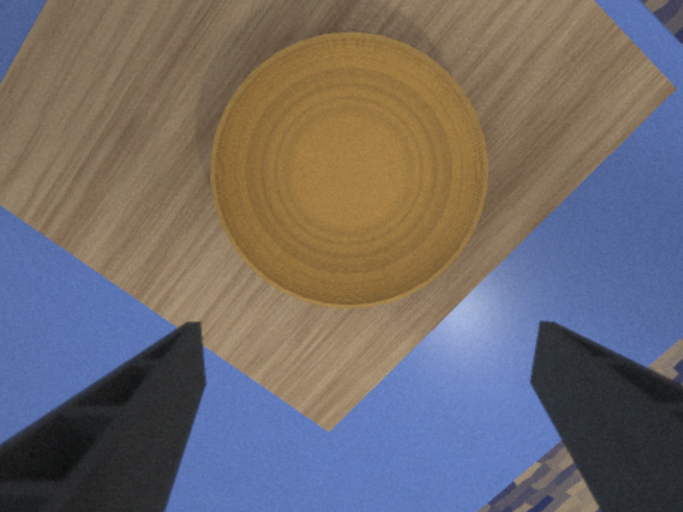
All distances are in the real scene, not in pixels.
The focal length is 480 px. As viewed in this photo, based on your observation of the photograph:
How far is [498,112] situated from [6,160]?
360 mm

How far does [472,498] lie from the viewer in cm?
45.8

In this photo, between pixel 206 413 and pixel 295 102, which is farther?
pixel 206 413

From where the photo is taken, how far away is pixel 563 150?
0.347m

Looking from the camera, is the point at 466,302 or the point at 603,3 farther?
the point at 466,302

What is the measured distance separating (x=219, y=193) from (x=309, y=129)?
0.258 ft

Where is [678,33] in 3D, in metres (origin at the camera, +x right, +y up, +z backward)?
(0.625, 0.415, -0.891)

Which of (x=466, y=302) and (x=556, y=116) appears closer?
(x=556, y=116)

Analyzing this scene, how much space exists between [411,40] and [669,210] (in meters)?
0.233

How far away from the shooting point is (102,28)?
323 millimetres

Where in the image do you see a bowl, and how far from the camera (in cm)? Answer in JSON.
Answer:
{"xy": [349, 169], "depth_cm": 34.9}

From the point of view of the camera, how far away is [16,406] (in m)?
0.430

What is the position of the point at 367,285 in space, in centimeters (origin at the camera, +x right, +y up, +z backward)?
(1.9, -2.2, -35.5)

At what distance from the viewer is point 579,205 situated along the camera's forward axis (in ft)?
1.188

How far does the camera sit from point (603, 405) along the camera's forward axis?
80 mm

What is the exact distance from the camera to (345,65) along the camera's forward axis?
0.311m

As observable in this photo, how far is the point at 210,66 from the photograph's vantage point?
331 mm

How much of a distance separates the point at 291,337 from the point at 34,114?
252 millimetres
